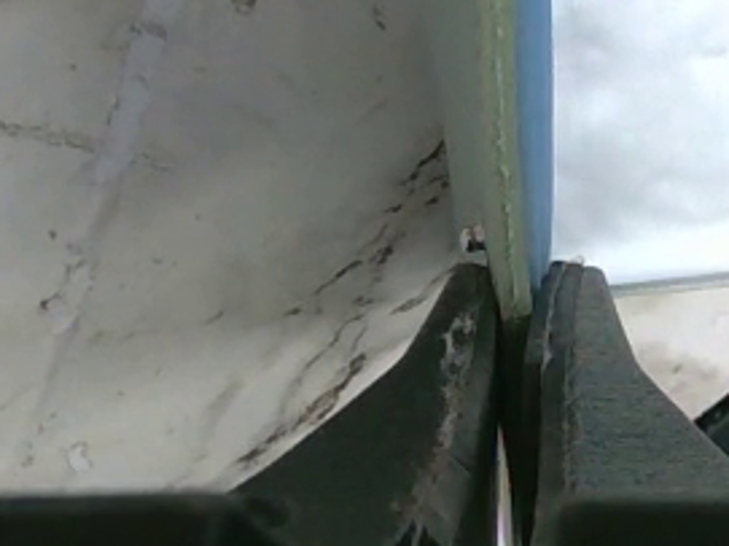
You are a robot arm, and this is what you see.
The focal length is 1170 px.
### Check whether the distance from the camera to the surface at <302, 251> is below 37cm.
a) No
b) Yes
b

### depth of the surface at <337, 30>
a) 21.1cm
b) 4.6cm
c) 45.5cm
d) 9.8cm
a

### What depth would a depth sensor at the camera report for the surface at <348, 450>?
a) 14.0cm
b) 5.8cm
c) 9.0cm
c

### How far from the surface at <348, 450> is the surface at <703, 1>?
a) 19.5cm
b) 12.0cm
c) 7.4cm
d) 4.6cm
b

